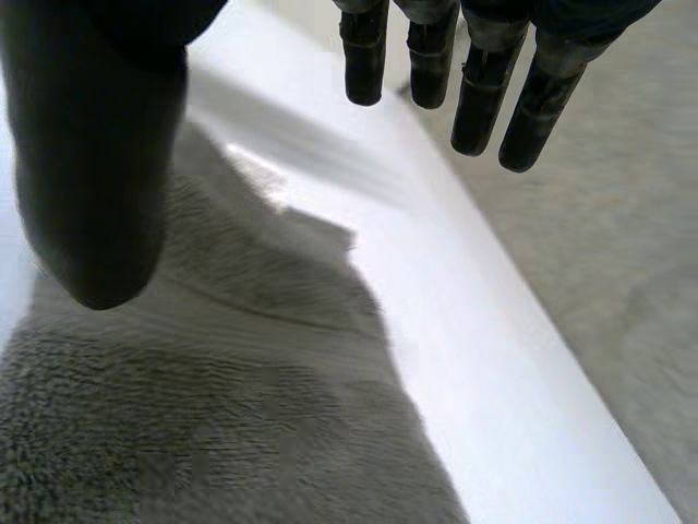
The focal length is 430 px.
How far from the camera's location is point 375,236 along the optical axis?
409 millimetres

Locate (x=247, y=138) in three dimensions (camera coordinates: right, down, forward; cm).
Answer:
(-8.3, -10.1, 36.1)

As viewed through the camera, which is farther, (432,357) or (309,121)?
(309,121)

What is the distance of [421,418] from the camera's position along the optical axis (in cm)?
29.1

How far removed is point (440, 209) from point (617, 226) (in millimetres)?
253

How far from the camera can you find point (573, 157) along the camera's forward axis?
656 mm

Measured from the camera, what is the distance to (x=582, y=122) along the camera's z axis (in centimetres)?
65.3

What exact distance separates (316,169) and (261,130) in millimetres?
63

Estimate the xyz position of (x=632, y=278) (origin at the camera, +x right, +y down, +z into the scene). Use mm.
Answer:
(390, 28, 580)

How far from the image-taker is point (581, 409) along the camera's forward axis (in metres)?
0.503

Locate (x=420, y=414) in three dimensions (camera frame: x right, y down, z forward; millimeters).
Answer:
(52, 107, 294)

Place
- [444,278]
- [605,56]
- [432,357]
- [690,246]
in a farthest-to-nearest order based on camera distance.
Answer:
[605,56] → [690,246] → [444,278] → [432,357]

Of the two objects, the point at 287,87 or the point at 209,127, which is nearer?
the point at 209,127

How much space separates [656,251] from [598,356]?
160 mm

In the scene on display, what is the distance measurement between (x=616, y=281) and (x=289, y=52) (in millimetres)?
554

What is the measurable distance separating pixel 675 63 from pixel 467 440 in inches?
23.51

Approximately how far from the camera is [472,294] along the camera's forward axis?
48.8 centimetres

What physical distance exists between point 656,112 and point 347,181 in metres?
0.465

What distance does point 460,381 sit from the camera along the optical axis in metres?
0.356

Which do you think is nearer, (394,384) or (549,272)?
(394,384)

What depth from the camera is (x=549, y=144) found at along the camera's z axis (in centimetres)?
68.4

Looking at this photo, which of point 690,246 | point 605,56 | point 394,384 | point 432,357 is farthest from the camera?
point 605,56

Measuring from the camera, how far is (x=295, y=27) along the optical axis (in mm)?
701
